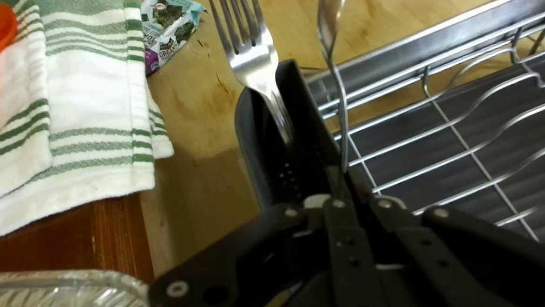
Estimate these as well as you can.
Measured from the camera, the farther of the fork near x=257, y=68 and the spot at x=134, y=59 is the spot at x=134, y=59.
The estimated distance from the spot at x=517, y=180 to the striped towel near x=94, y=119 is 32.8 cm.
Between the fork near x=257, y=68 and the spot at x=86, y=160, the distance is 12.6 cm.
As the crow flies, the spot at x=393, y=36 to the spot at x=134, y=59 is 30.8 cm.
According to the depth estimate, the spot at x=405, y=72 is 29.6 cm from the camera.
